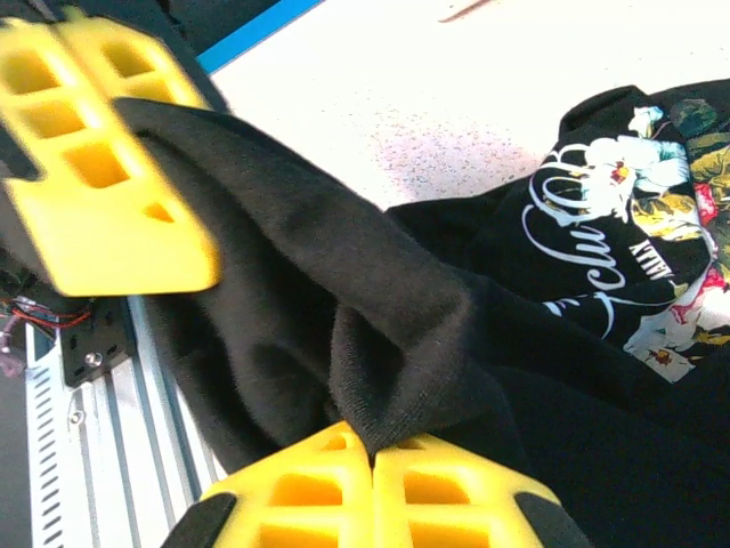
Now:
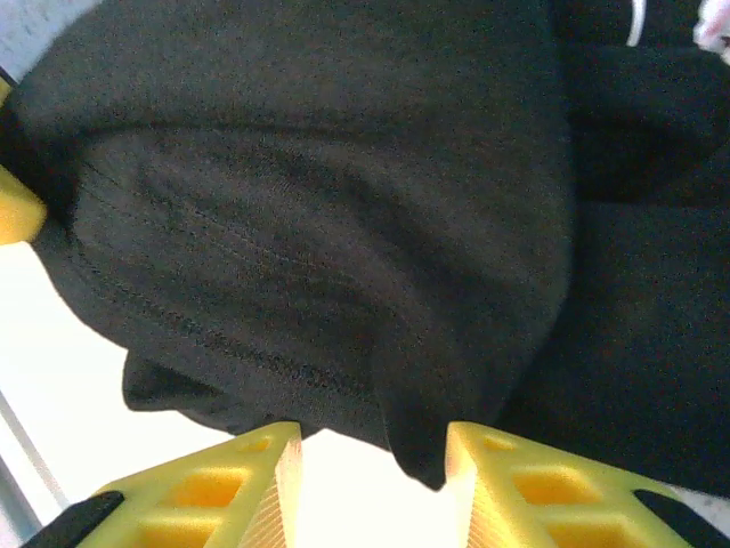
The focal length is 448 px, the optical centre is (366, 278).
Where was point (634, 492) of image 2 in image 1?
on the gripper
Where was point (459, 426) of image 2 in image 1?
on the gripper
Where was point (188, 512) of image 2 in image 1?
on the gripper
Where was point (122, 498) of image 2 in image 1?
on the gripper
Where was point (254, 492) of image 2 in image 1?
on the gripper
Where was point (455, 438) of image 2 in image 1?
on the gripper
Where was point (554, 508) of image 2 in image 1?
on the gripper
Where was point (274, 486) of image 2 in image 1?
on the gripper
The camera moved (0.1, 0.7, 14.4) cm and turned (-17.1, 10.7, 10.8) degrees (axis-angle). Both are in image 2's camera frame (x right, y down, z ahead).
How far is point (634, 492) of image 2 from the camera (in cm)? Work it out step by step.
In image 1: it moves with the camera, so can't triangulate
Depth by eye ≈ 6.2 cm
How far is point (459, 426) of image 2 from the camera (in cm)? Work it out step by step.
In image 1: it moves with the camera, so can't triangulate
Depth by eye ≈ 8.6 cm
